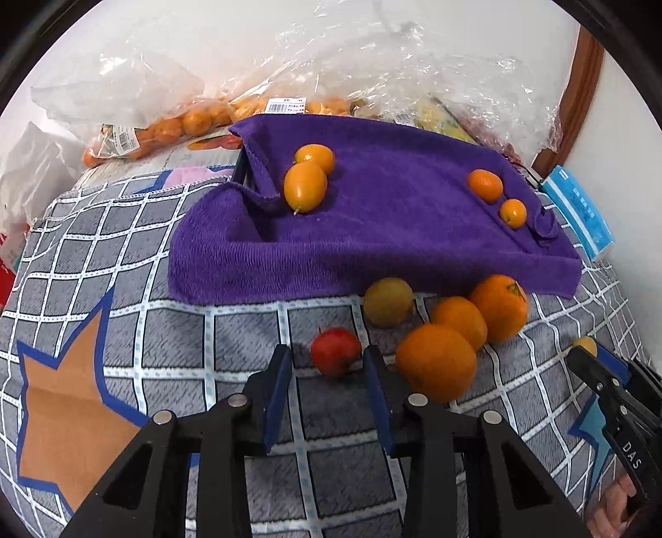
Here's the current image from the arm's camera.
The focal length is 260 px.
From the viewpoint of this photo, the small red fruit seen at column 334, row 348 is 11 cm away.
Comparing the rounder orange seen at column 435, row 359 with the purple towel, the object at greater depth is the purple towel.
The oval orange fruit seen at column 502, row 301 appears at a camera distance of 12 cm.
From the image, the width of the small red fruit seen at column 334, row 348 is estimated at 2 cm.
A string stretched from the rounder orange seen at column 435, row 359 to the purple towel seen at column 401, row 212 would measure 13 cm.
